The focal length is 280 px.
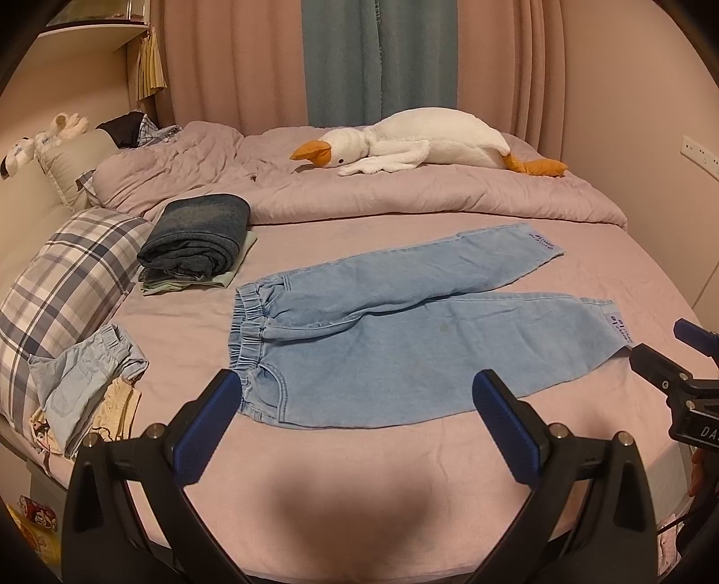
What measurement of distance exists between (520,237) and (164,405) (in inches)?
28.79

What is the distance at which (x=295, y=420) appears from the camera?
10.69 inches

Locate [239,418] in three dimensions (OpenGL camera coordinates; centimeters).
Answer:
(-14.4, -14.7, -28.0)

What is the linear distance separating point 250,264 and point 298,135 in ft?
2.45

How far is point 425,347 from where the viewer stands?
345 mm

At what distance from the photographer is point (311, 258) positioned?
1.694ft

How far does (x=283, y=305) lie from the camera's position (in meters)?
0.40

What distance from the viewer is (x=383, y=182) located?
0.62m

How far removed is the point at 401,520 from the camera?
190mm

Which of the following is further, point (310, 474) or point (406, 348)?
point (406, 348)

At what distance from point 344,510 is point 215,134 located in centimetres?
132.7

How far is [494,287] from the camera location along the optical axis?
1.396ft

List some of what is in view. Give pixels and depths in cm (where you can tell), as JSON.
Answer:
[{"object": "gathered waistband", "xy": [247, 333], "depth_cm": 34.3}, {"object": "goose plush", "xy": [427, 139], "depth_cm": 68.5}, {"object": "bed", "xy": [629, 252]}, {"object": "pants", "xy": [405, 333], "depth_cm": 36.3}]

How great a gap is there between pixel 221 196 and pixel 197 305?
24.7 centimetres

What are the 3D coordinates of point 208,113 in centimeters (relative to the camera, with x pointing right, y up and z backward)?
(-78.5, 92.9, -103.8)

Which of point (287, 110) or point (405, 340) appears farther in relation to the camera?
point (287, 110)

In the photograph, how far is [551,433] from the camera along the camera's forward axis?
0.06 metres

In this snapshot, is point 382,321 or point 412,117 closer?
point 382,321
